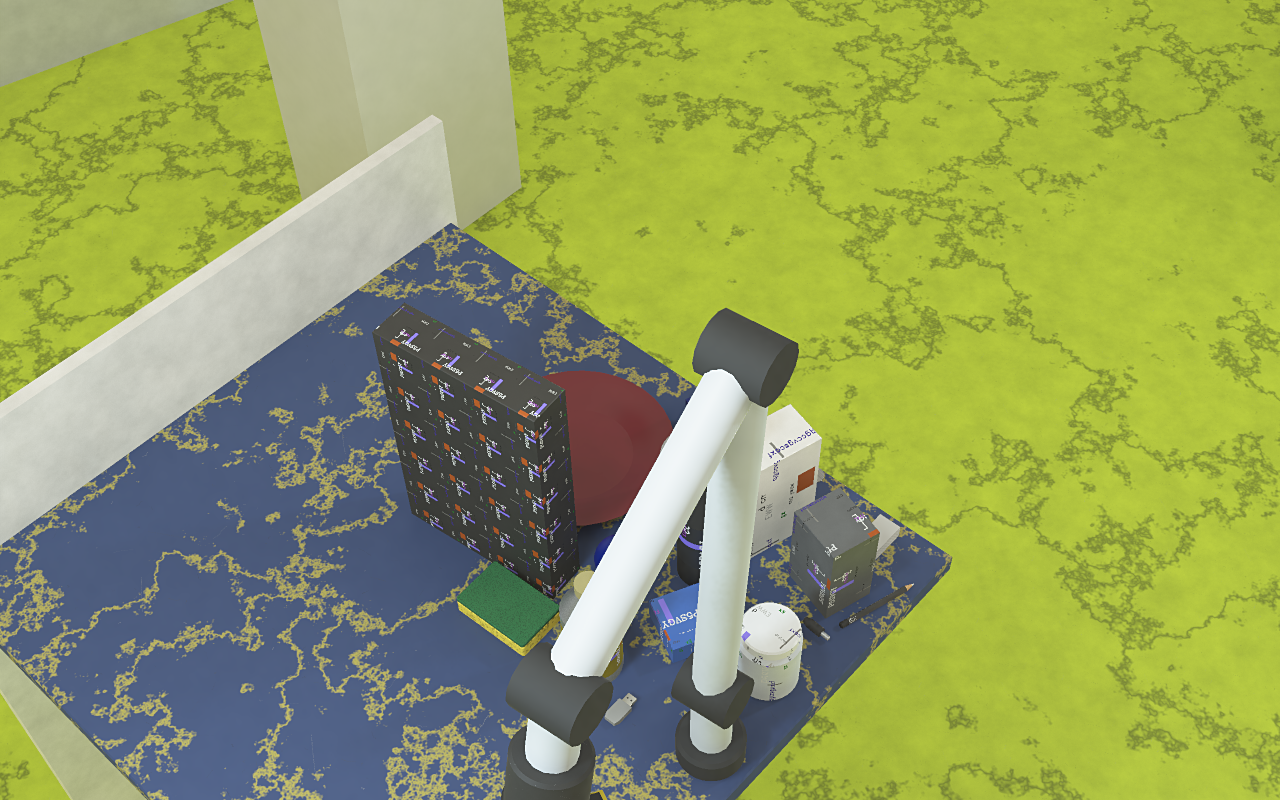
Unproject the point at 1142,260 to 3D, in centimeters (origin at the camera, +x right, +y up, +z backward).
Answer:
(104.6, 29.0, -327.3)

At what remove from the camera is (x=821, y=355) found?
3.119m

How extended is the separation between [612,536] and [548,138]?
6.301ft

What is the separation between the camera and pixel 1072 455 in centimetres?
294.7

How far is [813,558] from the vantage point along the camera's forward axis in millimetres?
1731

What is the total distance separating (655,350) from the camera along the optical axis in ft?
10.285

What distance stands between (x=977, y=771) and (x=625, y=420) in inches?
39.04

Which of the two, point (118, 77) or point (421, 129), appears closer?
point (421, 129)

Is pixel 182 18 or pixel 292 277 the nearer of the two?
pixel 292 277

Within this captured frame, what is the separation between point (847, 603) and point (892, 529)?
11.2 centimetres

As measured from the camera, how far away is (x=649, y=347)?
3.140m

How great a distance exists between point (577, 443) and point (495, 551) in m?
0.200

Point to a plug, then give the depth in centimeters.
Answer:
[815, 628], 175.6 centimeters

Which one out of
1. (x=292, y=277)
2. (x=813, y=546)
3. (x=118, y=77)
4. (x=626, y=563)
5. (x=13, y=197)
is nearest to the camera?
(x=626, y=563)

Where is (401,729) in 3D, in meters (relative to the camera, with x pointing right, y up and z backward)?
(-0.257, -0.356, -1.696)

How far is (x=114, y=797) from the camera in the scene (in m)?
2.310

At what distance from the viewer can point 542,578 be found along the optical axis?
177.9 centimetres

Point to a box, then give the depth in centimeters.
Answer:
(481,447), 165.6 centimeters

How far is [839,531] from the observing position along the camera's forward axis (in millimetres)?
1704
